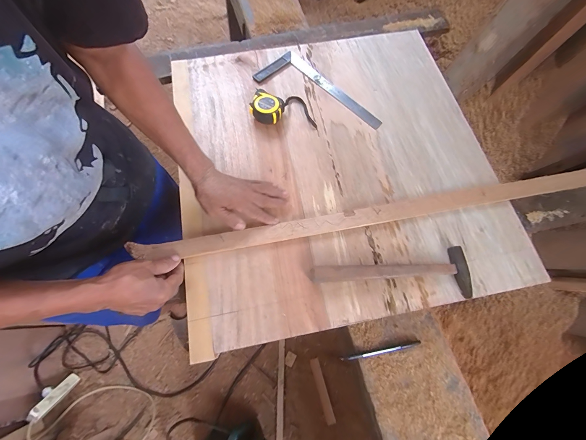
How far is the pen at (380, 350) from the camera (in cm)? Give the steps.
Opposite edges: (340, 360), (420, 343)
Real span parallel to the image plane ≈ 15.4 cm
Span in pixels = √((420 − 340)² + (360 − 343)²) = 82 px
Focal length ≈ 260 px
Distance = focal length × real span ÷ span in pixels = 260 × 15.4 ÷ 82 = 48.8 cm
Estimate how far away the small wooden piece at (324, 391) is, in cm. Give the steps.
Opposite edges: (313, 358), (332, 425)
Real span parallel to the image plane ≈ 25.9 cm
Span in pixels = √((332 − 313)² + (425 − 358)²) = 70 px
Distance = focal length × real span ÷ span in pixels = 260 × 25.9 ÷ 70 = 96.2 cm
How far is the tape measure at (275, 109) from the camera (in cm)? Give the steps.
Opposite edges: (249, 110), (317, 125)
Real span parallel to the image plane ≈ 15.5 cm
Span in pixels = √((317 − 249)² + (125 − 110)²) = 70 px
Distance = focal length × real span ÷ span in pixels = 260 × 15.5 ÷ 70 = 57.6 cm
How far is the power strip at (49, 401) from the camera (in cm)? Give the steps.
Opposite edges: (27, 421), (76, 374)
Real span parallel to the image plane ≈ 24.4 cm
Span in pixels = √((76 − 27)² + (421 − 374)²) = 68 px
Distance = focal length × real span ÷ span in pixels = 260 × 24.4 ÷ 68 = 93.3 cm
